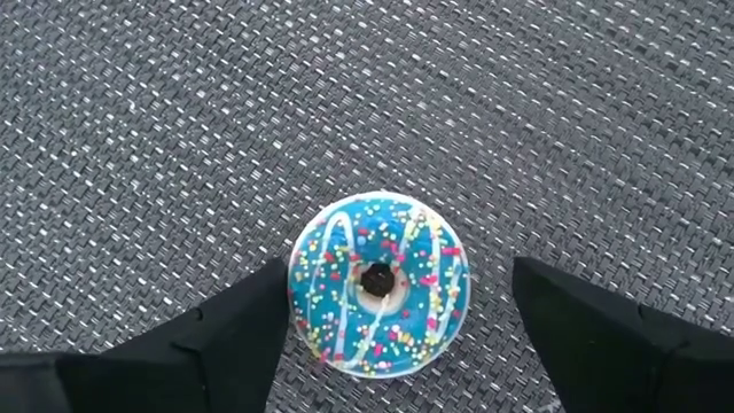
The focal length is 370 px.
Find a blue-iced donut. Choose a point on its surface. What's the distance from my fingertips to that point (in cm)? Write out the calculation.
Where the fingertips would meet: pixel (408, 273), depth ≈ 10.9 cm
Blue-iced donut: pixel (379, 326), depth ≈ 9.1 cm
Ahead = object depth − fingertip depth = 9.1 − 10.9 = -1.8 cm
Right of the fingertips ≈ -0.9 cm
Down from the fingertips ≈ 1.0 cm
Total distance = √(ahead² + right² + down²) = √((-1.8)² + (-0.9)² + 1.0²) = 2.2 cm
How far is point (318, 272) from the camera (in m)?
0.09
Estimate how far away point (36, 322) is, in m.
0.11
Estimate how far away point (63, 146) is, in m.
0.12
